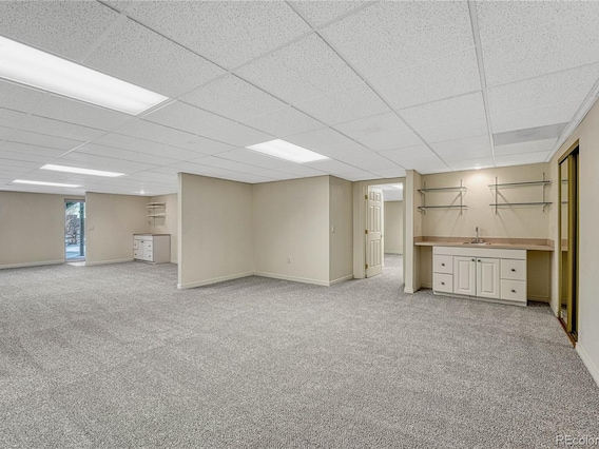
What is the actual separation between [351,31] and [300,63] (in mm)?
393

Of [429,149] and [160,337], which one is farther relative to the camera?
[429,149]

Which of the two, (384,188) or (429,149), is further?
(384,188)

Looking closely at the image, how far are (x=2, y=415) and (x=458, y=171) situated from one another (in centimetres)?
655

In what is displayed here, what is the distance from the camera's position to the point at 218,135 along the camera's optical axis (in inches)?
131

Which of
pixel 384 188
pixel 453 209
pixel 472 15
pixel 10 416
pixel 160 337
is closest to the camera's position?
pixel 472 15

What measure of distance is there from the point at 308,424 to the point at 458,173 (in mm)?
5276

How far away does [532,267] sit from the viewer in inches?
203

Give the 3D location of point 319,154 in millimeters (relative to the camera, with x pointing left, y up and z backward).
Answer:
(-265, 987, -4316)

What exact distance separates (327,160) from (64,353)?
3.95m

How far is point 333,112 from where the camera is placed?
2.67 meters

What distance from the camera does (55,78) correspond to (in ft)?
6.77

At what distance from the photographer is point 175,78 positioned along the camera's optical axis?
2.01 m

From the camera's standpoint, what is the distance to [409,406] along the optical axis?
6.90 ft

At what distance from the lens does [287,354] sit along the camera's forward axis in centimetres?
290

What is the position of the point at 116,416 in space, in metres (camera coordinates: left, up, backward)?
(1.19, -1.24, -1.93)

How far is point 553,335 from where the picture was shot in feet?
11.3

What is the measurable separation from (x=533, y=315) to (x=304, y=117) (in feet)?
13.2

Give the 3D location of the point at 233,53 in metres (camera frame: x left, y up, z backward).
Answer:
(0.38, 0.98, -1.73)

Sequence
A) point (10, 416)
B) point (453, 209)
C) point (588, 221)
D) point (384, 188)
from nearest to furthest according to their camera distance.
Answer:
point (10, 416)
point (588, 221)
point (453, 209)
point (384, 188)

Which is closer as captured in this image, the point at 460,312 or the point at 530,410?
the point at 530,410

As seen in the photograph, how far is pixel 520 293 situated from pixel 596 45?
3900 millimetres

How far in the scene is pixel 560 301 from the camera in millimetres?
4120
